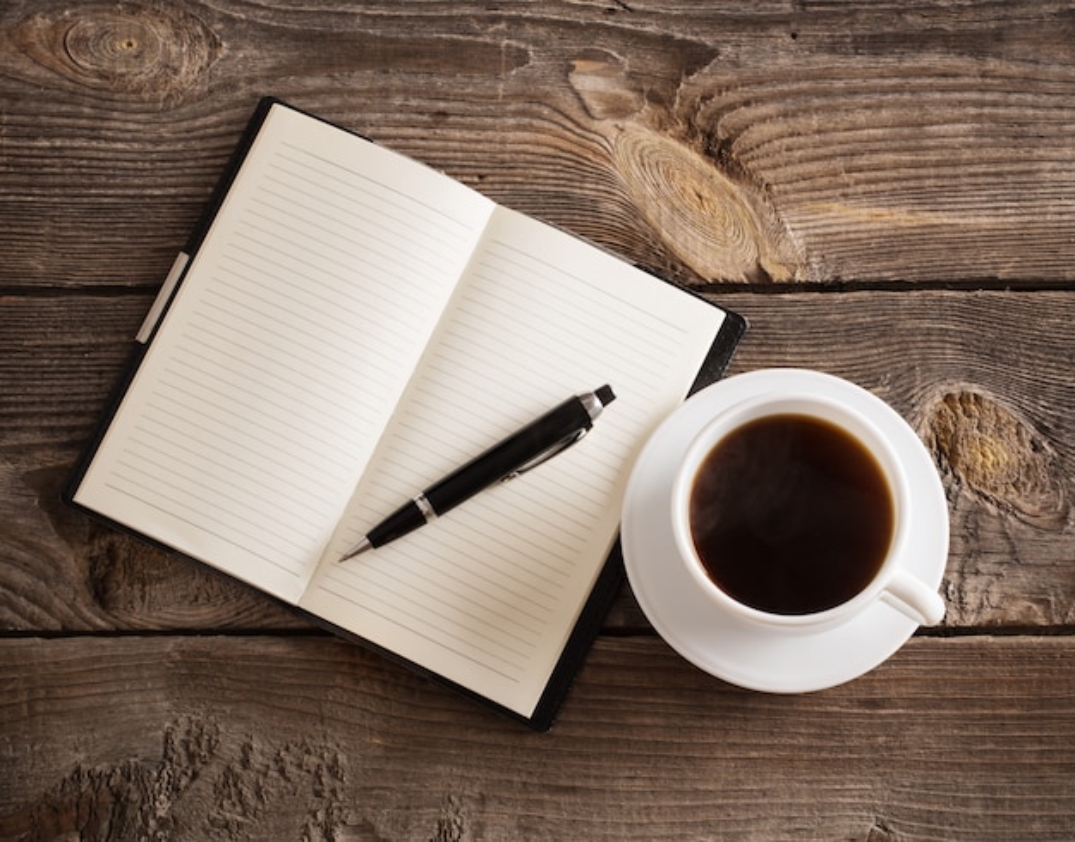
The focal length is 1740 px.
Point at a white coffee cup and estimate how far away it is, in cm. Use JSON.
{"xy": [892, 561], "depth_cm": 67.7}
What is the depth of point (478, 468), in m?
0.739
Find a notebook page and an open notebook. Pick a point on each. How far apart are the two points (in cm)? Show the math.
Notebook page: pixel (529, 521), depth ≈ 74.9 cm
Open notebook: pixel (392, 399), depth ≈ 75.2 cm
Gap in the image plane ≈ 7.9 cm
Depth gap = 75.2 - 74.9 = 0.3 cm
Distance = √(gap in the image plane² + depth gap²) = √(7.9² + 0.3²) = 7.9 cm
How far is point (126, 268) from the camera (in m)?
0.784
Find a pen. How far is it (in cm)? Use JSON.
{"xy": [491, 468], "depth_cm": 73.9}
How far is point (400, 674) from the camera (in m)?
0.763
